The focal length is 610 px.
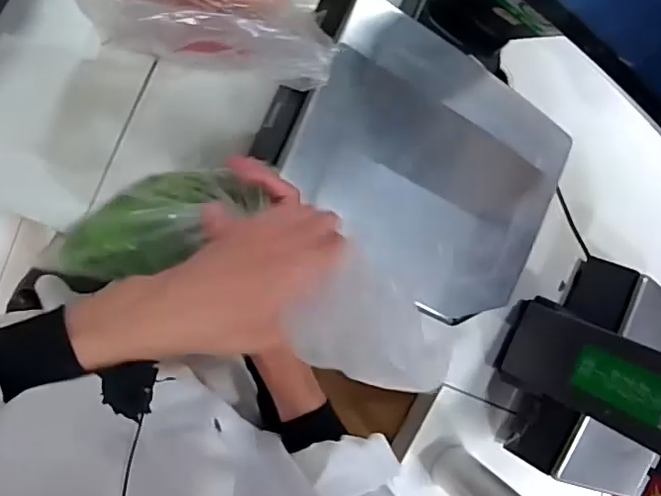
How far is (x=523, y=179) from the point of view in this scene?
30.24 inches

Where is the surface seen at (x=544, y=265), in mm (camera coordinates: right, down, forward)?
(368, 27, 993)

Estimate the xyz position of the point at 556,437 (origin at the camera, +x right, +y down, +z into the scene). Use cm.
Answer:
(38.3, 30.1, 92.2)

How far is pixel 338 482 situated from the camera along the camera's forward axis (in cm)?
45.1

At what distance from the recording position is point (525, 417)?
0.98m

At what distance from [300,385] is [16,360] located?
0.741 feet

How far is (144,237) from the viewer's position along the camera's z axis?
47.4 centimetres

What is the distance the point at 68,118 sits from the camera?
2.211 feet

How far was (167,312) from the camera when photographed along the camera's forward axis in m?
0.38

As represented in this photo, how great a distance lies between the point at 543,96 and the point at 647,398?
0.50 meters

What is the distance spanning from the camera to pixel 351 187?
2.197 feet

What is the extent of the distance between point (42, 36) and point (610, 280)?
0.93 meters

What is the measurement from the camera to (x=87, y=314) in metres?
0.36

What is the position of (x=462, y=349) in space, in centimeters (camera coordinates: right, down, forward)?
(21.3, 15.7, 94.3)

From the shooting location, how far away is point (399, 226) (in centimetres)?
70.5
